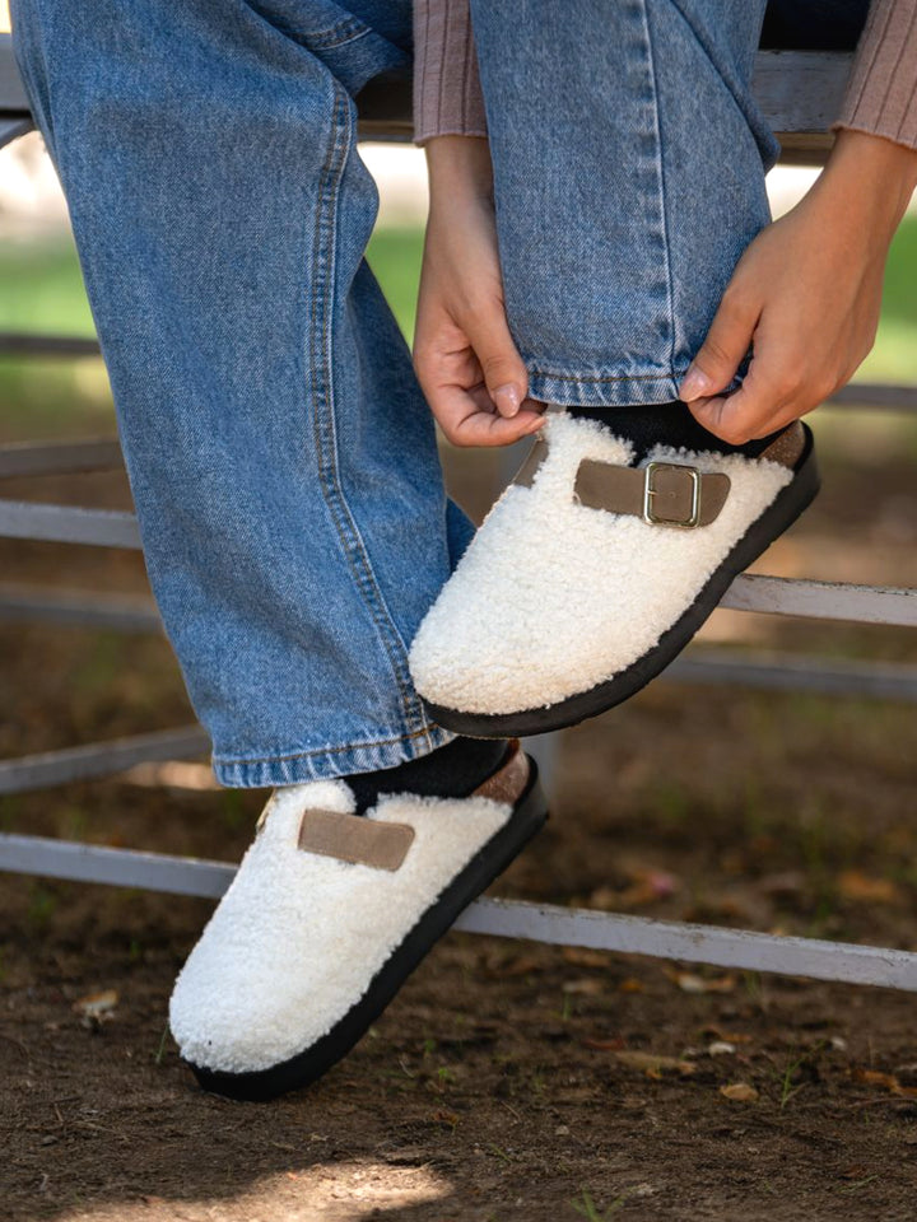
Query: Let me know the depth of the black rubber sole seen at [668, 639]. A rough figure will do.
Result: 1041 mm
Query: Let me know the depth of the black sock seen at [665, 429]. A rough figure will do.
Result: 1033 mm
Query: Let me know the depth of the point at [205, 682]. A rough figure will do.
Result: 1070 mm
Query: Let me know the depth of the white sherpa clog seen at [597, 573]. A rough figure will do.
Result: 1020 mm
Query: Let me know the depth of the point at [829, 325]. A rough figure will do.
Result: 996 mm
Query: Let me know the depth of the point at [292, 609]. A rough figure will do.
Result: 1047 mm
Query: Tell me the distance between the camera and the point at [205, 429]. A rough figure will do.
Result: 1045 mm
